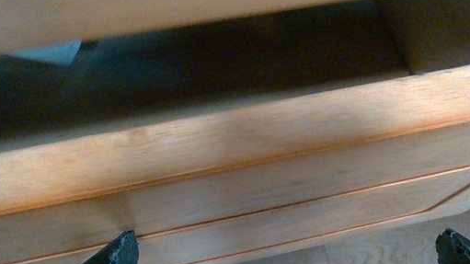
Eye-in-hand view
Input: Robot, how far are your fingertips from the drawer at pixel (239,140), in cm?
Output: Roughly 3.9 cm
